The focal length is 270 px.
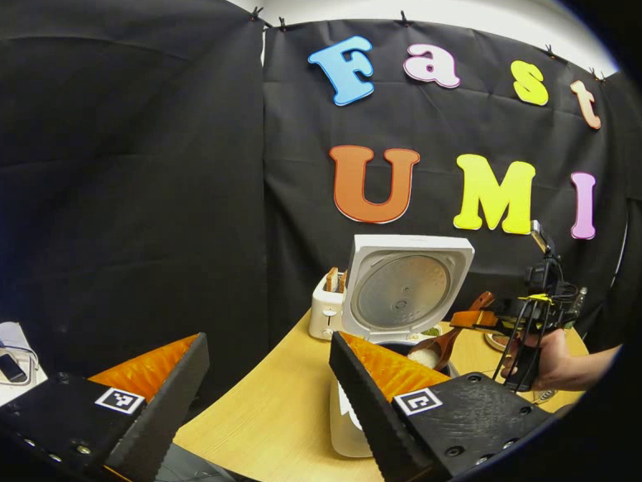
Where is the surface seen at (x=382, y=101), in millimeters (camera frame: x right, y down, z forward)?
(255, -581, 844)

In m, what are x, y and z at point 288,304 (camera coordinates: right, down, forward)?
(-0.131, 0.312, 1.098)

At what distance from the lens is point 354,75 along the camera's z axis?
837mm

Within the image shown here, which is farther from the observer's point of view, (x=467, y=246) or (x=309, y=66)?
(x=309, y=66)

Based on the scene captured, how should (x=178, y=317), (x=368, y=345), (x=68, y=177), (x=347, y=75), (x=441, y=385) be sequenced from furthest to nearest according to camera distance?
(x=347, y=75) → (x=178, y=317) → (x=68, y=177) → (x=368, y=345) → (x=441, y=385)

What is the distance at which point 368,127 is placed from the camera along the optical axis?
34.92 inches

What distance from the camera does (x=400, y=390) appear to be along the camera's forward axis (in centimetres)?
8.8

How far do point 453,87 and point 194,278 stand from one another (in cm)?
121.7

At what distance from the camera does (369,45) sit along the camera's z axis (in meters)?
0.774

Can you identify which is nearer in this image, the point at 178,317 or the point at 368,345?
the point at 368,345

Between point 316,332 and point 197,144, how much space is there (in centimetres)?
74.0

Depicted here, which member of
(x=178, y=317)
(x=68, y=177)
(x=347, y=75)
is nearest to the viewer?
(x=68, y=177)

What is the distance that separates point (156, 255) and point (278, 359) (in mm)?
474

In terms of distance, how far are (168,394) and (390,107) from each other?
3.428 ft

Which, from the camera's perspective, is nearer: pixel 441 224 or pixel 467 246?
pixel 467 246

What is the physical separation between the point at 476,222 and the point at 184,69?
3.775ft

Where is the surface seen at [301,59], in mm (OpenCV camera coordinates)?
(-48, -859, 858)

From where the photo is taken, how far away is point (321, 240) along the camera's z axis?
3.282ft

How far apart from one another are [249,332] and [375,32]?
154.5 cm

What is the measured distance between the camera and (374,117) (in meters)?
0.872

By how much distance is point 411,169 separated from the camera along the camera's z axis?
2.879 feet

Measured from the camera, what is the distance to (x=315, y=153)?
946 millimetres

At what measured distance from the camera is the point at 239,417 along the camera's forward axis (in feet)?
1.285
